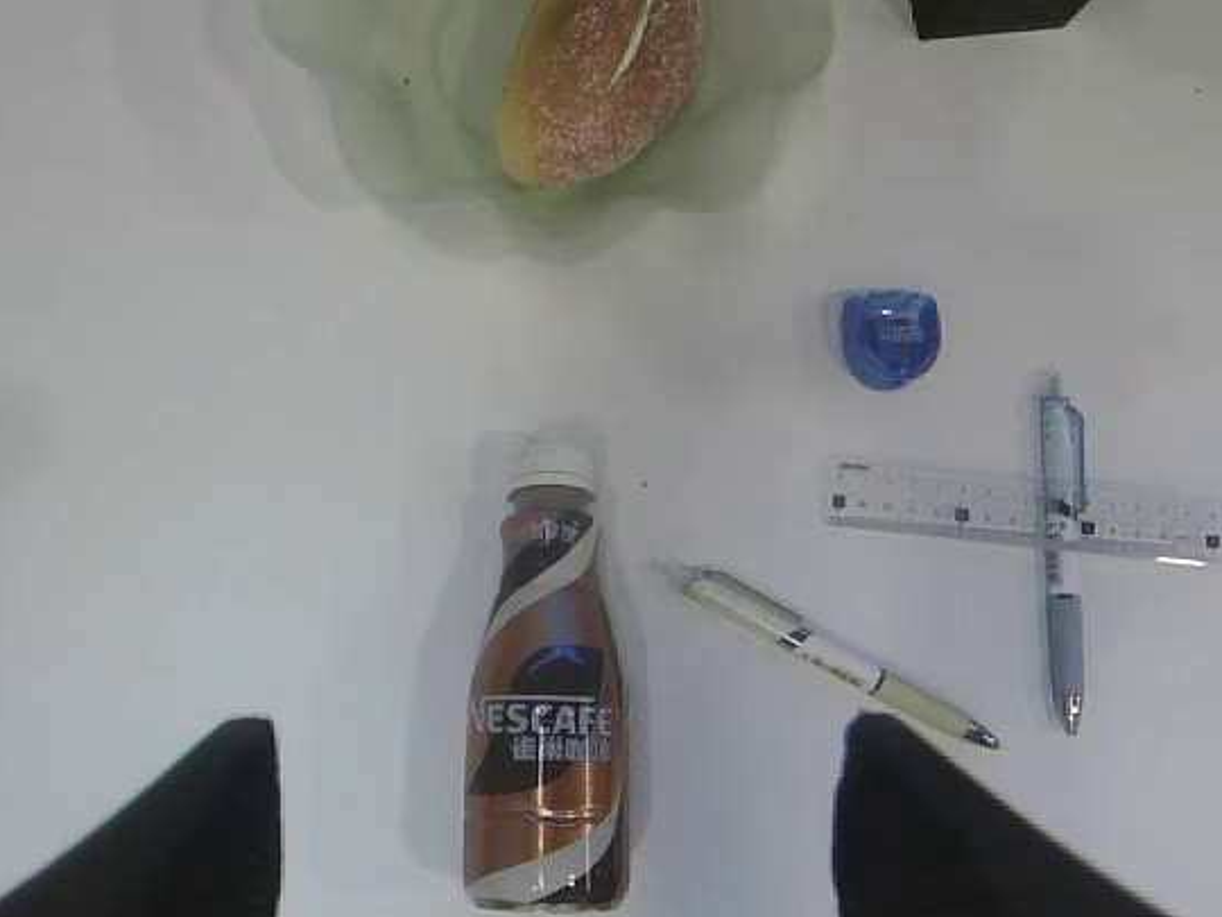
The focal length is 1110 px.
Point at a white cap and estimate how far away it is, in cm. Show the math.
Position in the image: (551, 460)
Edge pixels: (519, 463), (592, 466)
Size in the image = √((592 − 519)² + (466 − 463)²) = 73 px
Actual size ≈ 2.7 cm
Depth = focal length × actual size ÷ size in the image = 1110 × 2.7 ÷ 73 = 41.1 cm
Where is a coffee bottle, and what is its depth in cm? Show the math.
Position in the image: (546, 838)
Edge pixels: (546, 442), (546, 909)
Size in the image = 909 − 442 = 467 px
Actual size ≈ 16.3 cm
Depth = focal length × actual size ÷ size in the image = 1110 × 16.3 ÷ 467 = 38.7 cm
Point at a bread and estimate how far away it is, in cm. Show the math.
Position in the image: (607, 64)
Edge pixels: (505, 91), (689, 91)
Size in the image = 689 − 505 = 184 px
Actual size ≈ 7.2 cm
Depth = focal length × actual size ÷ size in the image = 1110 × 7.2 ÷ 184 = 43.4 cm
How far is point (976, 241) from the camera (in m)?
0.484
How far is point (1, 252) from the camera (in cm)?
44.2
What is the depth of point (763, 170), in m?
0.480
